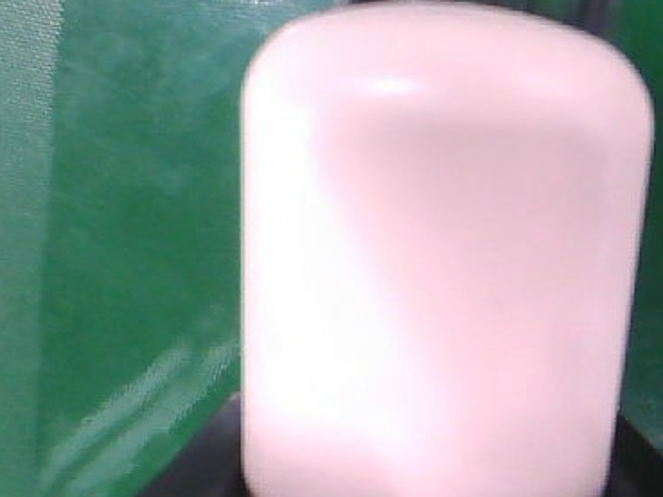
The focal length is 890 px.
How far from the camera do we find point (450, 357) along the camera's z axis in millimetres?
88

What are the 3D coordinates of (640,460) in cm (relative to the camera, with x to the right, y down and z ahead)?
(3.5, 2.4, 9.9)

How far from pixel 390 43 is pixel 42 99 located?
16.5 cm

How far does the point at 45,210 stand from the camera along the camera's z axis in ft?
0.78

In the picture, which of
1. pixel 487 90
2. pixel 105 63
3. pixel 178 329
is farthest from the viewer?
pixel 178 329

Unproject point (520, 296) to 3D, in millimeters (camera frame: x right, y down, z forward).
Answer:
(19, 5, 88)

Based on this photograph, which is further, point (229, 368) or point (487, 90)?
point (229, 368)

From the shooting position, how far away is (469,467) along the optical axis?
3.56 inches

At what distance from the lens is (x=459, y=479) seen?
3.57 inches

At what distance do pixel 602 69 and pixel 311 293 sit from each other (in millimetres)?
37

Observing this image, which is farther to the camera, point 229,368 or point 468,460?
point 229,368

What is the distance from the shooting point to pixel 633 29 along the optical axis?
196 mm

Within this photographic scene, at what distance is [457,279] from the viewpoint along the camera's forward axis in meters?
0.09

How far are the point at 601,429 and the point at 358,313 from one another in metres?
0.03

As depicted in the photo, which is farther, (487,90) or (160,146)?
(160,146)

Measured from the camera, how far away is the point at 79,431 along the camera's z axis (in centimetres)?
26.1

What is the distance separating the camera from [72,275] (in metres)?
0.24

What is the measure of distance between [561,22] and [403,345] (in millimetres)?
134

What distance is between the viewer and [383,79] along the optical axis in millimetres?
83

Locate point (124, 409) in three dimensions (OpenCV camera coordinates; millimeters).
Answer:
(-57, 45, 256)

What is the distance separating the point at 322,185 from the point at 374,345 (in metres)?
0.02

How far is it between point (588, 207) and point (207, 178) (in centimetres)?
15.2

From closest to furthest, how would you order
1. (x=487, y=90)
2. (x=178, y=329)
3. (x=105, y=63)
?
(x=487, y=90) → (x=105, y=63) → (x=178, y=329)
